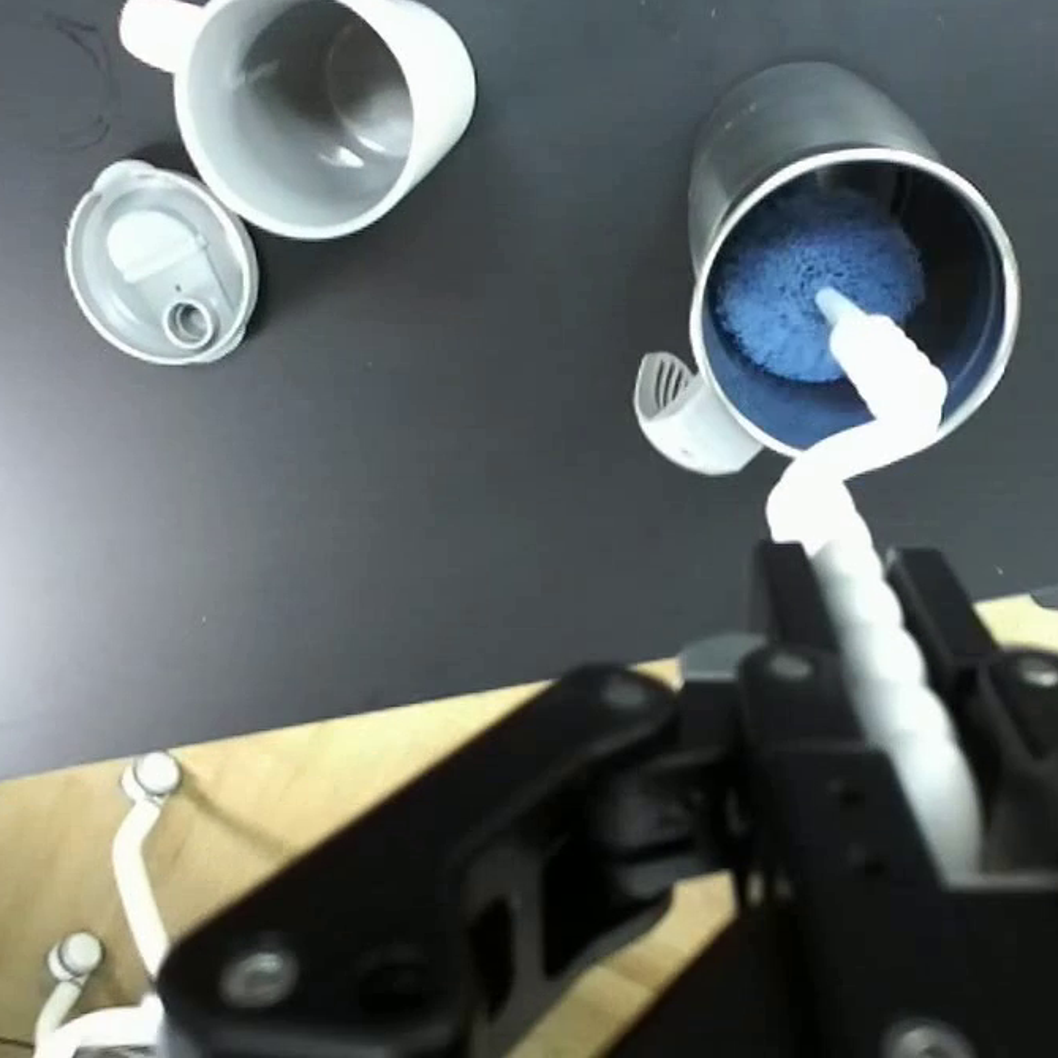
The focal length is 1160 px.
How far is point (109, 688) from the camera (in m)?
0.655
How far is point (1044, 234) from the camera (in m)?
0.520
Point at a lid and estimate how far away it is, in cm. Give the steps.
Location: (163, 261)
Edges: (67, 235), (255, 298)
Size in pixels = sqrt((255 - 67)^2 + (298 - 235)^2) = 198 px
True size: about 9.0 cm
Distance = focal length * true size / size in pixels = 1160 * 9.0 / 198 = 52.7 cm
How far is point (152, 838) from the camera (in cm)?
172.0
